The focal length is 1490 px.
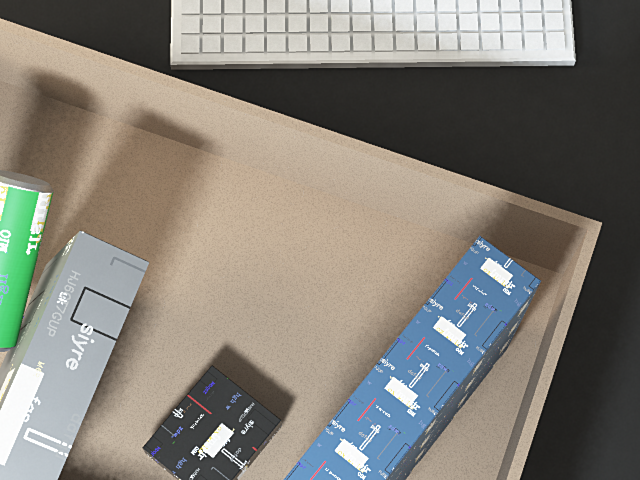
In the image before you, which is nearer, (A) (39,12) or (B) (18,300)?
(B) (18,300)

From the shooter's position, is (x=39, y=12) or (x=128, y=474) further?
(x=39, y=12)

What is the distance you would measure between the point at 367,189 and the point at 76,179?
254mm

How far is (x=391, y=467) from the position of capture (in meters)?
1.008

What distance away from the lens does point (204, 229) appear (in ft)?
4.168

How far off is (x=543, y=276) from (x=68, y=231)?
40.6 cm

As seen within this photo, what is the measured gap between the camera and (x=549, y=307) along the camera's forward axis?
1250 mm

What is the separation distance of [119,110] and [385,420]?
41.0 centimetres

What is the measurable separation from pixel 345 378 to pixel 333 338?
0.036 m

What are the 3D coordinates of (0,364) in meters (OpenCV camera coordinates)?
(-0.265, 0.103, 1.231)

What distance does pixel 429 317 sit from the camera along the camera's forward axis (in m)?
1.042

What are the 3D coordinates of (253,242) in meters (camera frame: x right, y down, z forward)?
(-0.057, 0.002, 1.267)

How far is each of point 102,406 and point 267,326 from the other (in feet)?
0.495

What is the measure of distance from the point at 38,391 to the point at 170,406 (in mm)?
175

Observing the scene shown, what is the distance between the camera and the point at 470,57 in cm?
131.2

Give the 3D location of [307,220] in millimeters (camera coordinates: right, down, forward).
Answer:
(-11, -17, 1274)

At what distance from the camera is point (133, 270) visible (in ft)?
3.634

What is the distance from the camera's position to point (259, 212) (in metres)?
1.276

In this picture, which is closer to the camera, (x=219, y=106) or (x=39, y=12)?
(x=219, y=106)

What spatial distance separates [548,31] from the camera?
1.320 m

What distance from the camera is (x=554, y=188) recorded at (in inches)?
50.69
